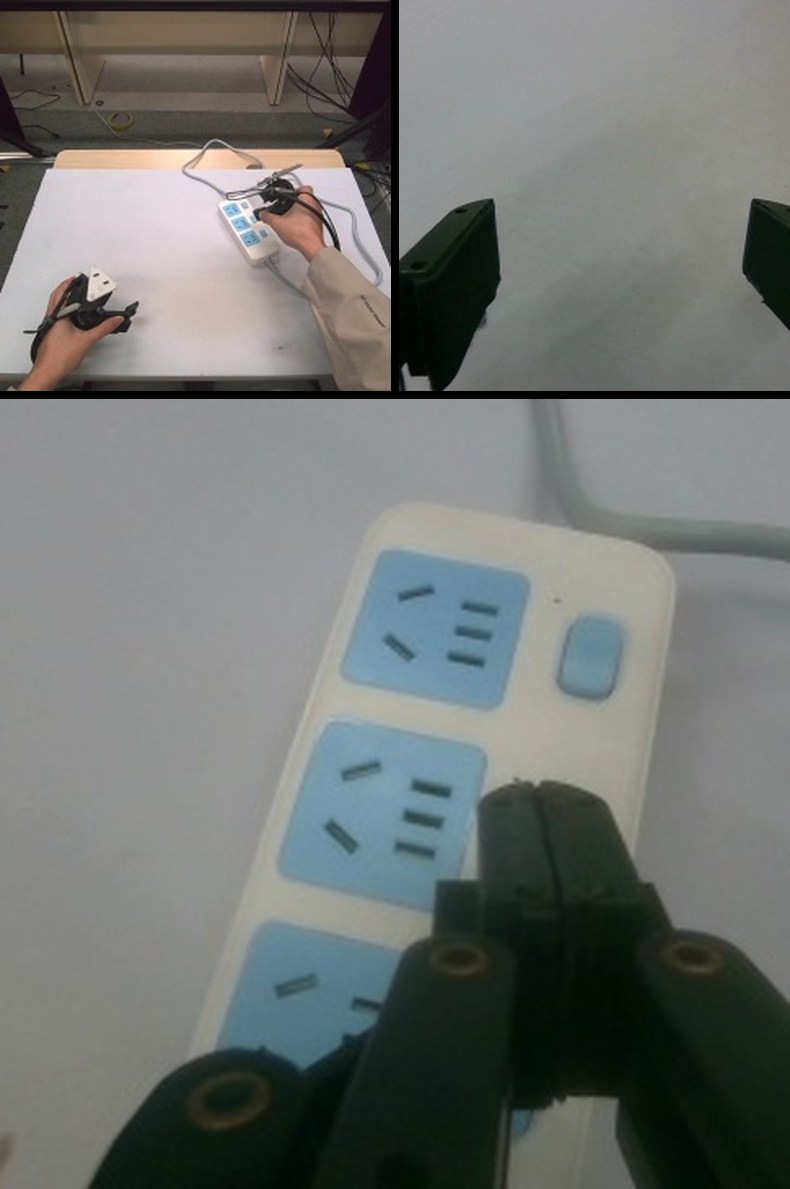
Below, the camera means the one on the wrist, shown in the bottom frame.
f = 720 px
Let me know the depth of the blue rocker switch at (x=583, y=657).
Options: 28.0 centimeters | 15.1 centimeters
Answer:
15.1 centimeters
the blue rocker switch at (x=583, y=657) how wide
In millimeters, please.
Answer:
12 millimeters
